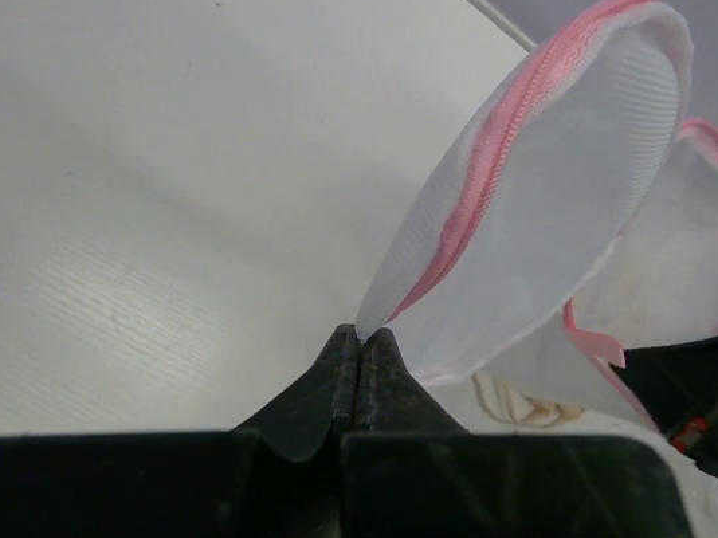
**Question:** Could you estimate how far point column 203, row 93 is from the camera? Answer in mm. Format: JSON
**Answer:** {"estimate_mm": 447}

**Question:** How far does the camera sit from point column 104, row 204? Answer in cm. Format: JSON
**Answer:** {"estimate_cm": 39.9}

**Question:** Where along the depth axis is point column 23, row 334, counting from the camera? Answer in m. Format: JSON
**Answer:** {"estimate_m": 0.361}

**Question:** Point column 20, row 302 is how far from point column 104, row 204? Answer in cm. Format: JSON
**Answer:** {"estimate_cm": 8.8}

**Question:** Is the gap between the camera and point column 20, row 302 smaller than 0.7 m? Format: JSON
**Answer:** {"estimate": true}

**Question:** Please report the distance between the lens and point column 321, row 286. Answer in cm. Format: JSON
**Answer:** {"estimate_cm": 44.2}

